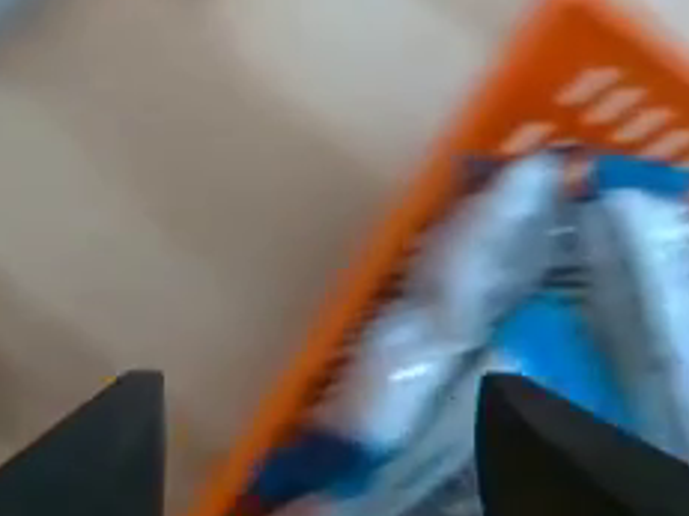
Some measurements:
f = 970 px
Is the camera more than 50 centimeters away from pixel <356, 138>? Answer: No.
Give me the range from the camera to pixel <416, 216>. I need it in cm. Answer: The depth is 17.8 centimeters.
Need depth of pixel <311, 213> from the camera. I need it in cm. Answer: Roughly 23.0 centimeters.
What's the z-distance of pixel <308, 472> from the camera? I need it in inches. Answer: Depth: 7.4 inches.
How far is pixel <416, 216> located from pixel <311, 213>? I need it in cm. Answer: 5.7 centimeters or so.
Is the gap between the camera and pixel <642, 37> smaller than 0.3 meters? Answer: Yes.
